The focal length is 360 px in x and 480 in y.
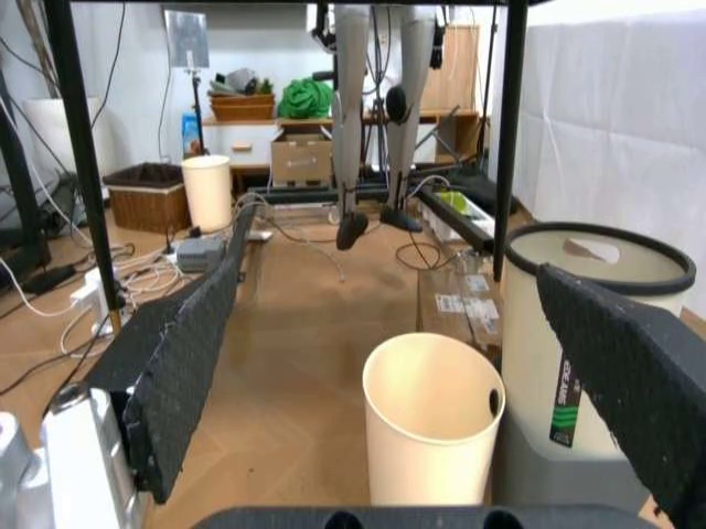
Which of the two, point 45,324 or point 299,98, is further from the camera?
point 299,98

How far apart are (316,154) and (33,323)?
1.437 m

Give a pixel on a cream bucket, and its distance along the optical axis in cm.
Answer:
[432,414], 69.5 cm

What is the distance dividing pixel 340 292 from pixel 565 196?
1.106 meters

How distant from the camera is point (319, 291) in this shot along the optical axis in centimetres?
142.1

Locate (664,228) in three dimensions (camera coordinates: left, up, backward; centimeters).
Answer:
(-107.1, 10.2, -120.7)

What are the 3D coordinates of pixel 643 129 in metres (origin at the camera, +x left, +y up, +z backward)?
(-1.041, 0.370, -1.256)

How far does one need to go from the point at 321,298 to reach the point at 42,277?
1178mm

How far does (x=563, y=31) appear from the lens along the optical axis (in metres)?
1.589

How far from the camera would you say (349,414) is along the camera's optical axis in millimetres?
913

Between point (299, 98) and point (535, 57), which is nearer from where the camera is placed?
point (535, 57)

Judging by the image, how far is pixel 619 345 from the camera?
0.289 feet

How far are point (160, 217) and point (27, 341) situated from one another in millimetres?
829

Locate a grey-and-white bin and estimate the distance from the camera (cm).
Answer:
[533,364], 50.1 cm

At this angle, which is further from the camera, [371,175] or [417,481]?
[371,175]

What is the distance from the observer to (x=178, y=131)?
98.24 inches

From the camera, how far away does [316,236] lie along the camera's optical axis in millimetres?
1881

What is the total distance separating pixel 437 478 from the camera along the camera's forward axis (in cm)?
51.5

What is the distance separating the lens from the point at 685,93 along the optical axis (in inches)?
43.93
